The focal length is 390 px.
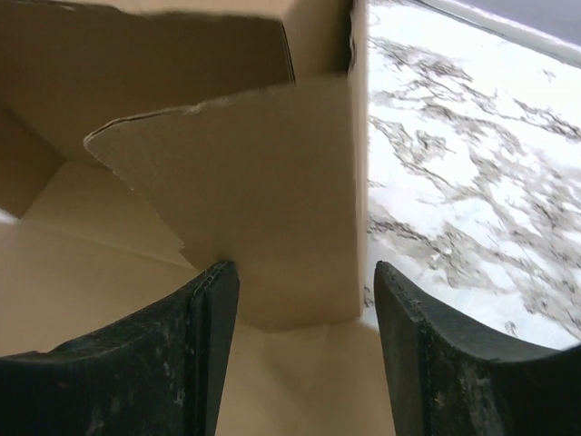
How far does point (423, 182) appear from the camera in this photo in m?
0.28

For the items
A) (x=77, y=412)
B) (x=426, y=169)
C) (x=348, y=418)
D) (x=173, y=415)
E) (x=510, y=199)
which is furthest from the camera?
(x=426, y=169)

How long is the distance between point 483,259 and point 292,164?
19.1 centimetres

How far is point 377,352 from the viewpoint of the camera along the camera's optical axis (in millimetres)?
220

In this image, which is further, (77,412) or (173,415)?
(173,415)

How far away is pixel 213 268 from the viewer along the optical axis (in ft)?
0.44

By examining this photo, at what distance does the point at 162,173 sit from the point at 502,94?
32.0cm

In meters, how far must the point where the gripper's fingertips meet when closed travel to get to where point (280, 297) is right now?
0.04

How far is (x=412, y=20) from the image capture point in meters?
0.40

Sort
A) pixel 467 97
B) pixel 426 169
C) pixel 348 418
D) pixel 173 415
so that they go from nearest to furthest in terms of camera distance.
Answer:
pixel 173 415 → pixel 348 418 → pixel 426 169 → pixel 467 97

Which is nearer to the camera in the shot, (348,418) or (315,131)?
(315,131)

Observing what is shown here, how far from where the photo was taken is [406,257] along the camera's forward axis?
0.25 metres

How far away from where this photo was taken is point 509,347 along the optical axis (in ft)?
0.21

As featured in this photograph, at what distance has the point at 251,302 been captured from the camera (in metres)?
0.18

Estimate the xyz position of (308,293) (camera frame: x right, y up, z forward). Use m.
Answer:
(0.008, -0.035, 0.181)

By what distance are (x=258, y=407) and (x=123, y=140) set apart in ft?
0.56

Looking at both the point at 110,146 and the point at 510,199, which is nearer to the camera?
the point at 110,146

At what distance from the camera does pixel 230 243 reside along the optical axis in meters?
0.14

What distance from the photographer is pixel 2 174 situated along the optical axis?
0.924 feet

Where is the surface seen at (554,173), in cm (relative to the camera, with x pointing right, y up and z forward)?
(19.1, 3.2, 27.1)

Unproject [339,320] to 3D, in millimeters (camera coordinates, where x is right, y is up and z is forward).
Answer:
(29, -59, 227)

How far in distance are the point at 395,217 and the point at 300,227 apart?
6.15 inches

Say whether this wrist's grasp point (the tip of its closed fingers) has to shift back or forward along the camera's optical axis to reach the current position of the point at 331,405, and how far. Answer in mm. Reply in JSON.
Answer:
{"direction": "forward", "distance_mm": 59}

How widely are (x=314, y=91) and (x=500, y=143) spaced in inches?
10.39

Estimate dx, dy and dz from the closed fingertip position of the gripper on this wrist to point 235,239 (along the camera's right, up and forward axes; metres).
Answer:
(-0.024, 0.013, -0.017)

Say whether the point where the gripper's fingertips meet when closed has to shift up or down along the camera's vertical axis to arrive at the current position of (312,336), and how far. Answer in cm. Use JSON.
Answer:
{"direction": "down", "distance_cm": 5.0}

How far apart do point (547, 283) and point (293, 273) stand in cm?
17.1
